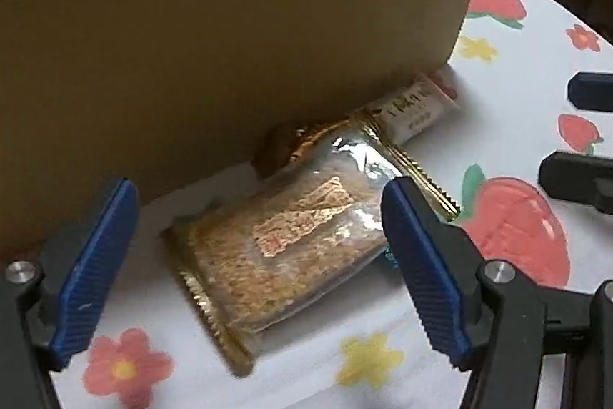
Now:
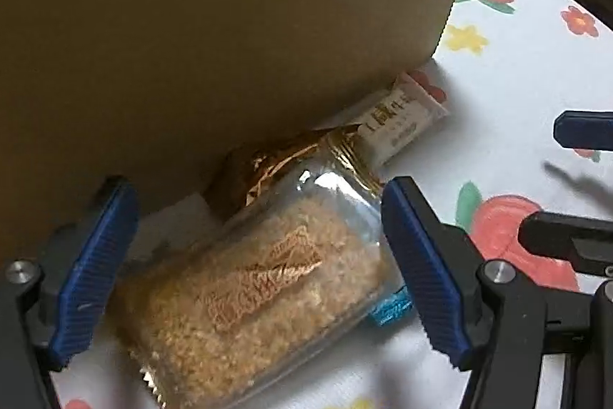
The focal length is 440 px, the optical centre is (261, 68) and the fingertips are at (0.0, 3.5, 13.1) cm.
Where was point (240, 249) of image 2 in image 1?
[284, 196]
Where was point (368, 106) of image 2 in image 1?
[390, 96]
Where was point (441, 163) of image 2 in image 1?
[451, 146]
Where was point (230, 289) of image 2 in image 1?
[276, 226]
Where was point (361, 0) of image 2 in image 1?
[387, 6]
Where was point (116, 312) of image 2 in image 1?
[177, 248]
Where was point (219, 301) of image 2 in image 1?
[267, 235]
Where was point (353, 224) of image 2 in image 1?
[376, 179]
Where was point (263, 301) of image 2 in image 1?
[303, 235]
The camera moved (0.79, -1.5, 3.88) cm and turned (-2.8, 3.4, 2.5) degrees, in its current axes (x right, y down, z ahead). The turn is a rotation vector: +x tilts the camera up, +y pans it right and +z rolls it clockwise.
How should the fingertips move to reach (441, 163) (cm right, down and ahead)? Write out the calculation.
Match in image 1: (451, 146)
Lens distortion: large, but it has little effect on this depth
Without the rotation = (451, 146) rotated by (2.8, -3.4, -2.5) degrees = (422, 115)
Disparity in y = 115 - 163 = -48 px
Pixels from centre = 115 - 68 = 47 px
Depth = (focal length * move down - pixels from centre * move ahead) / disparity = (440 * (-1.5) - 47 * 3.88) / (-48) = (-660 - 182.36) / (-48) = -842.36 / (-48) = 17.5 cm
Right of the camera ≈ 7.8 cm
Down from the camera ≈ 4.1 cm
From the fingertips = (right, down, depth) - fingertips = (7.8, 4.1, 17.5) - (0.0, 3.5, 13.1) = (7.8, 0.6, 4.4) cm
Between the fingers? no
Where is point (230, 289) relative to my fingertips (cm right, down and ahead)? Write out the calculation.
Match in image 1: (276, 226)
Lens distortion: too large to triangulate
Depth ≈ 11.8 cm
Right of the camera ≈ -0.9 cm
Down from the camera ≈ 6.5 cm
From the fingertips = (right, down, depth) - fingertips = (-0.9, 6.5, 11.8) - (0.0, 3.5, 13.1) = (-0.9, 3.0, -1.3) cm
Between the fingers? no
